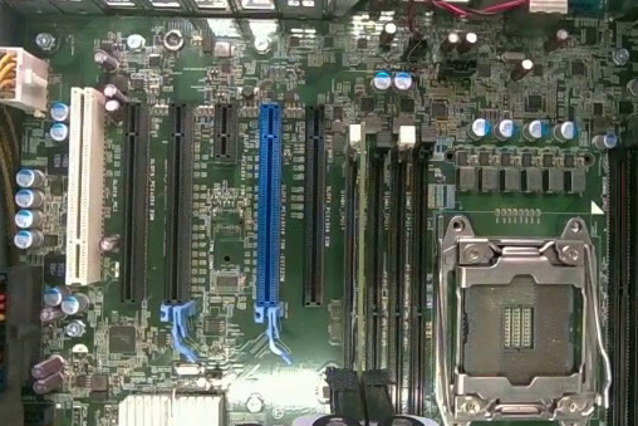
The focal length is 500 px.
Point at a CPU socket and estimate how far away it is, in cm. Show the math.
Position in the image: (518, 334)
Endpoints: (521, 238), (523, 419)
Span in pixels = sqrt((523 - 521)^2 + (419 - 238)^2) = 181 px
Physical span ≈ 8.3 cm
Depth = focal length * physical span / span in pixels = 500 * 8.3 / 181 = 22.9 cm
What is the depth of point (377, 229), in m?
0.228
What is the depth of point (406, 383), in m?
0.227
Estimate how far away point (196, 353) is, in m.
0.226
